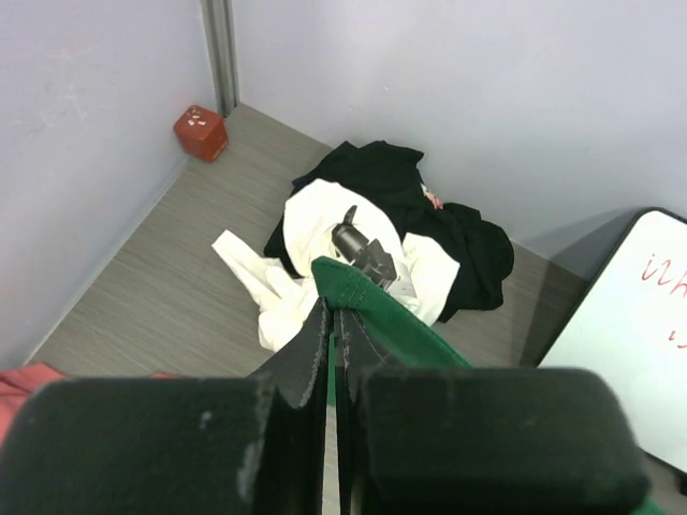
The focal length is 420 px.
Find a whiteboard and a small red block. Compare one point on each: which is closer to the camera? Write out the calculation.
Whiteboard: pixel (626, 333), depth ≈ 55.4 cm
Small red block: pixel (201, 133), depth ≈ 62.2 cm
Comparison: 55.4 < 62.2
Answer: whiteboard
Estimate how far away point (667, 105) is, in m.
0.420
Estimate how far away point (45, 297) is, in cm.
53.2
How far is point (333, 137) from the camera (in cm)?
69.7
